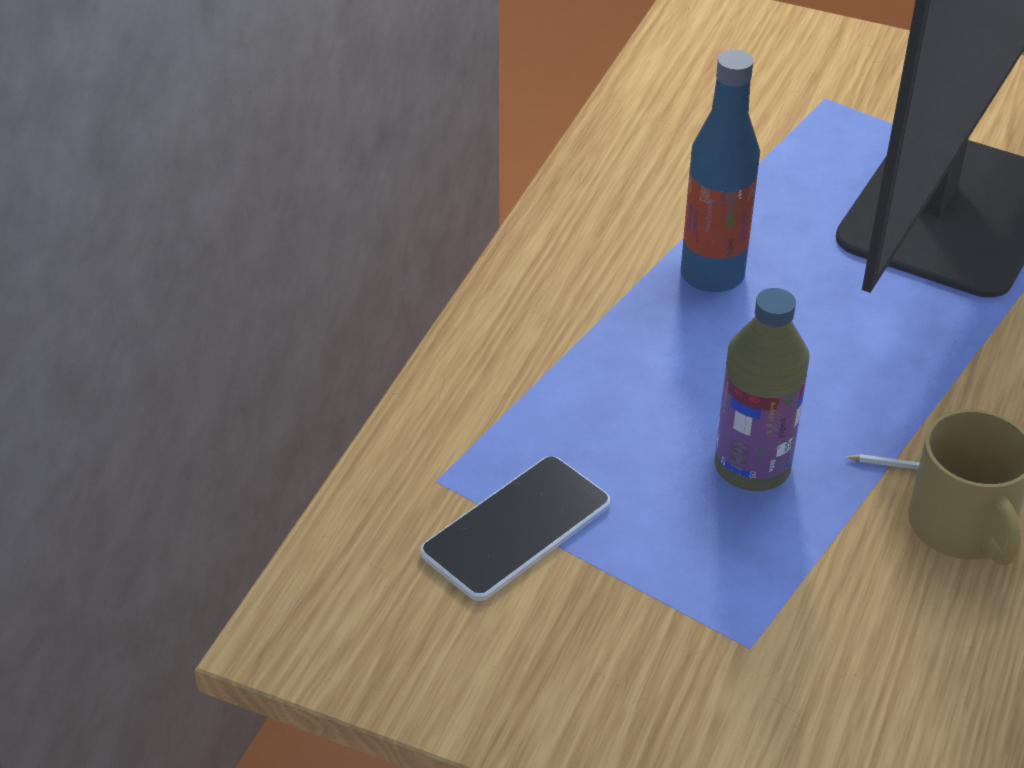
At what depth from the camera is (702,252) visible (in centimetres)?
157.5

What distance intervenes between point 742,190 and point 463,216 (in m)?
0.75

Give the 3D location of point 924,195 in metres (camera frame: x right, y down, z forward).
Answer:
(0.356, -0.162, 1.507)

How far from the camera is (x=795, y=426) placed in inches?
54.73

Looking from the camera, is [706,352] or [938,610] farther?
[706,352]

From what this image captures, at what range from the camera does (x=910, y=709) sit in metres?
1.27

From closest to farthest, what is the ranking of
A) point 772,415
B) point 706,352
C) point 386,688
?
1. point 386,688
2. point 772,415
3. point 706,352

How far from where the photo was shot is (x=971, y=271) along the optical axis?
160.9 centimetres

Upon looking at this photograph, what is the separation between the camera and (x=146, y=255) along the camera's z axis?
59.14 inches

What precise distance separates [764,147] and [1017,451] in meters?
0.51

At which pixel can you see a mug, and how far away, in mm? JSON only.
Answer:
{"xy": [965, 505], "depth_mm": 1332}

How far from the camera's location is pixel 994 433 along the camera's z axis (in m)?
1.38

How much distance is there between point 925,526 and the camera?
1373mm

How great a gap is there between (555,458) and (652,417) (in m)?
0.10

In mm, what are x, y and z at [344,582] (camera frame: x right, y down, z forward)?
(-130, 153, 1352)

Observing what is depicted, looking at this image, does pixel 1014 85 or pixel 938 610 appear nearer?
pixel 938 610

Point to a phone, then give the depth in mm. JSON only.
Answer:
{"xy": [514, 528], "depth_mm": 1382}

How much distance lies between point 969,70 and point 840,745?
601 millimetres

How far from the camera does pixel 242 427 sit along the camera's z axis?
5.845 ft
